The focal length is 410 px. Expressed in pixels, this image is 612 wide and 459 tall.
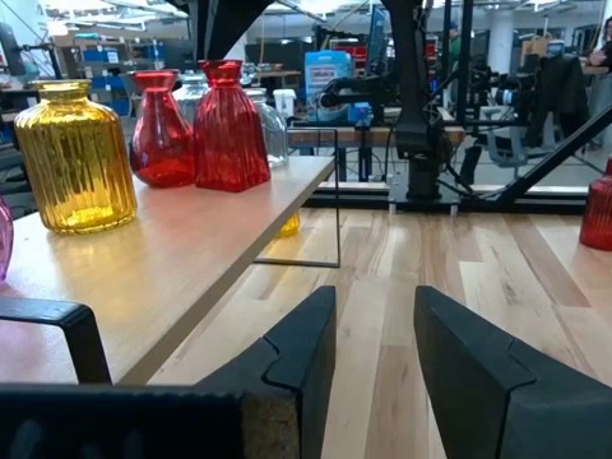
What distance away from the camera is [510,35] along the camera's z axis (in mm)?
3262

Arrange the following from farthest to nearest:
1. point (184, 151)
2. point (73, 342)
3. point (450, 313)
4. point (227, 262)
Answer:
1. point (184, 151)
2. point (227, 262)
3. point (73, 342)
4. point (450, 313)

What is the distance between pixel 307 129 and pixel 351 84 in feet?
0.906

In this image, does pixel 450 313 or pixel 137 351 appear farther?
pixel 137 351

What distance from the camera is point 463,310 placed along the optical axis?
8.5 cm

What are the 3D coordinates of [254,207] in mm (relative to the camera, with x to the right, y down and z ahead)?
(-40, -18, 330)

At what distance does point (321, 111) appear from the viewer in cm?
193.6

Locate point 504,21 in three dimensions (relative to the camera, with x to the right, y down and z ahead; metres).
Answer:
(1.626, -1.713, 3.243)

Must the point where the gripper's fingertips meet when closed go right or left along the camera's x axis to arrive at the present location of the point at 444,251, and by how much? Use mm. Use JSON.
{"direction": "right", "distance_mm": 177}

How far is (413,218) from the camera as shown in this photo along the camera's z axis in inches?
27.70

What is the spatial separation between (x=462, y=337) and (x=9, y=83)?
14.851ft

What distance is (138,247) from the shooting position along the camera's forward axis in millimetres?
262

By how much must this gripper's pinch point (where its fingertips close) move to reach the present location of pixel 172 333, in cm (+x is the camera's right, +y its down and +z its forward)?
(-7.7, 2.5, 7.4)

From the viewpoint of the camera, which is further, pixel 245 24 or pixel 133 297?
pixel 245 24

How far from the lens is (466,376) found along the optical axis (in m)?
0.071

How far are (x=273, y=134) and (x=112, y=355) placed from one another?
1.103 ft

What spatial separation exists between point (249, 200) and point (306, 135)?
1.593m

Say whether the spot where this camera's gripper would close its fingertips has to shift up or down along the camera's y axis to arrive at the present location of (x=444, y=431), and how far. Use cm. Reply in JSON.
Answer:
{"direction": "down", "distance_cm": 2.2}

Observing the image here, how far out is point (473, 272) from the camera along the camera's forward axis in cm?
50.9

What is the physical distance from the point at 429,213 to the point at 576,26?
350.6cm

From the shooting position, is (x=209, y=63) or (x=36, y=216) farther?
(x=209, y=63)

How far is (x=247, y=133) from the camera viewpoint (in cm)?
37.6

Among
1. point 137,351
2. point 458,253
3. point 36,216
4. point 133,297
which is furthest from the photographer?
point 458,253

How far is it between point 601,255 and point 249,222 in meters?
0.498

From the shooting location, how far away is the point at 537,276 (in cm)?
48.6

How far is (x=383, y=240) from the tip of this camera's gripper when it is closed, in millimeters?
523

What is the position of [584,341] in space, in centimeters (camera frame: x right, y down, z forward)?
(26.3, 10.6, 36.5)
